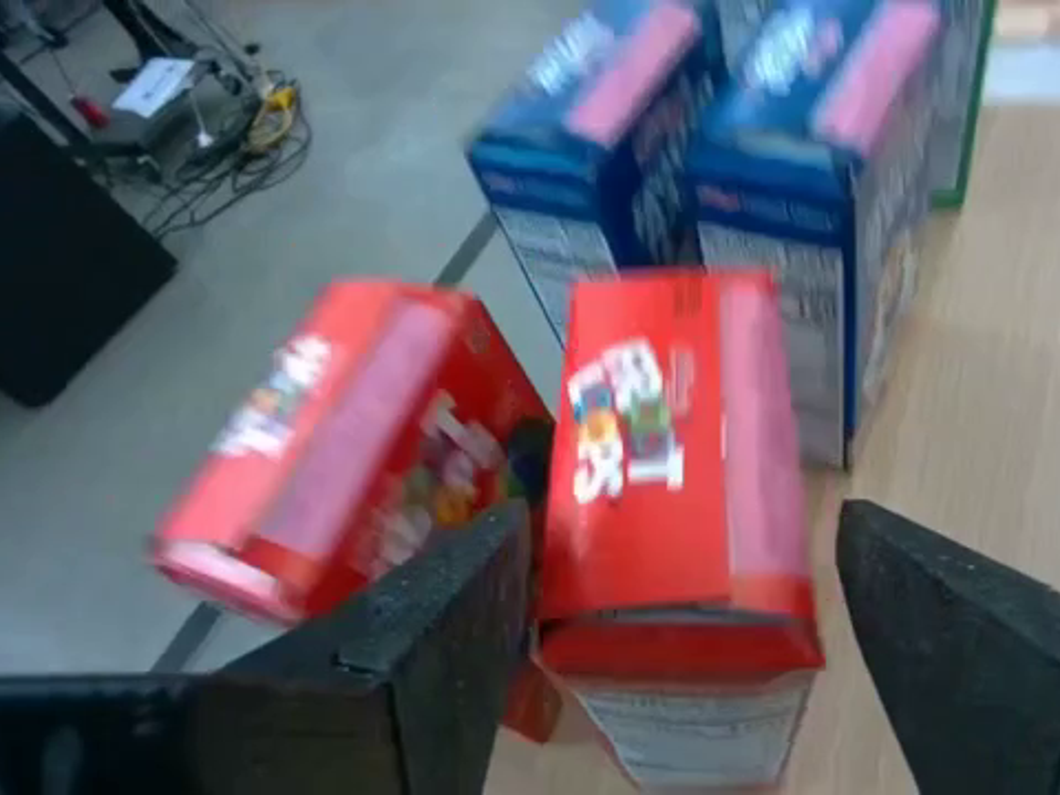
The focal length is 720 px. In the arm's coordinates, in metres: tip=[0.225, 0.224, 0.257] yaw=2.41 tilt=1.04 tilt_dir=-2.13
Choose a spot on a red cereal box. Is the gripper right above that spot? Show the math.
Red cereal box: at (681, 641)
Where the gripper would land: (686, 529)
Offset right in the image: about -0.001 m
Offset up in the image: about -0.018 m
Image right, in the arm's axes = (cos(yaw), sin(yaw)) = (cos(2.41), sin(2.41)) = (-0.744, 0.668)
Image up, in the arm's axes = (-sin(yaw), cos(yaw)) = (-0.668, -0.744)
Move = offset right * image right + offset up * image up = -0.001 * (-0.744, 0.668) + (-0.018) * (-0.668, -0.744) = (0.013, 0.013) m
Goal = tip + move = (0.225, 0.224) + (0.013, 0.013) = (0.238, 0.237) m
Length of the move = sqrt(0.013^2 + 0.013^2) = 0.018 m
Lined up (within 0.02 m)? 0.018 < 0.02, so yes
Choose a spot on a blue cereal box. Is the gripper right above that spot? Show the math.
Blue cereal box: at (577, 151)
Where the gripper would land: (686, 529)
Offset right in the image: about -0.018 m
Offset up in the image: about 0.099 m
Image right, in the arm's axes = (cos(yaw), sin(yaw)) = (cos(2.41), sin(2.41)) = (-0.744, 0.668)
Image up, in the arm's axes = (-sin(yaw), cos(yaw)) = (-0.668, -0.744)
Move = offset right * image right + offset up * image up = -0.018 * (-0.744, 0.668) + 0.099 * (-0.668, -0.744) = (-0.053, -0.086) m
Goal = tip + move = (0.225, 0.224) + (-0.053, -0.086) = (0.172, 0.138) m
Length of the move = sqrt((-0.053)^2 + (-0.086)^2) = 0.101 m
Lined up (within 0.02 m)? 0.101 >= 0.02, so no
